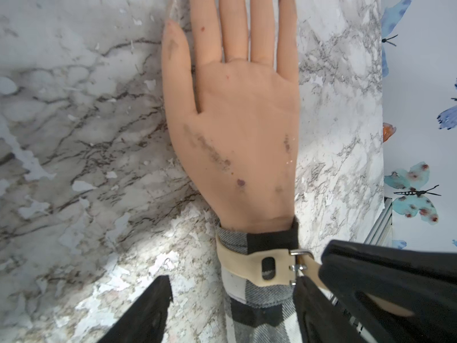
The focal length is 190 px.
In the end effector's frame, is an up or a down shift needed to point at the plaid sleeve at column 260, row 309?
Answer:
Move the gripper down.
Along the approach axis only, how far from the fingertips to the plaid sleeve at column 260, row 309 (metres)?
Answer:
I'd say 0.017 metres.
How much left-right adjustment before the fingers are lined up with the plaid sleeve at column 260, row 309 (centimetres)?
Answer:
2.0 centimetres to the right or so.
